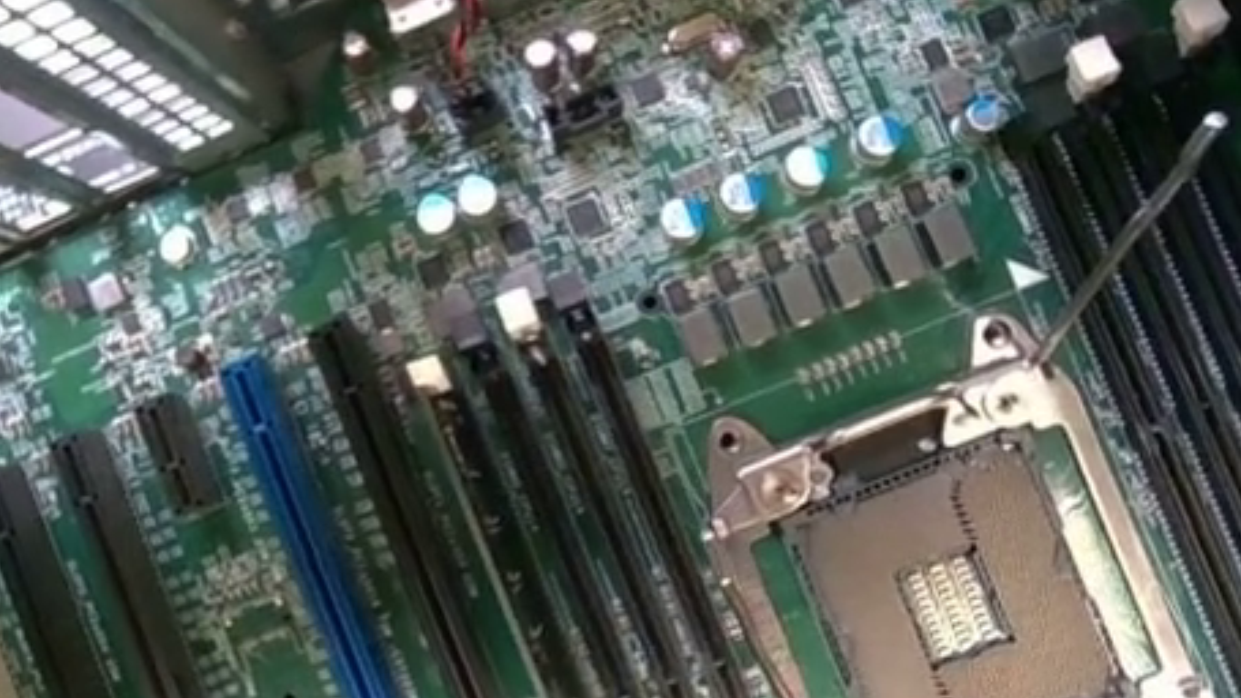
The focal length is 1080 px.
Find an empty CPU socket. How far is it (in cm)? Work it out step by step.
Location: (969, 620)
Edge pixels: (841, 657), (1073, 562)
Apparent span = sqrt((1073 - 841)^2 + (657 - 562)^2) = 251 px
Real span: about 4.9 cm
Distance = focal length * real span / apparent span = 1080 * 4.9 / 251 = 21.1 cm
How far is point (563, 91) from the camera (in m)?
0.22
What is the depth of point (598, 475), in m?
0.22
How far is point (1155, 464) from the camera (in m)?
0.21
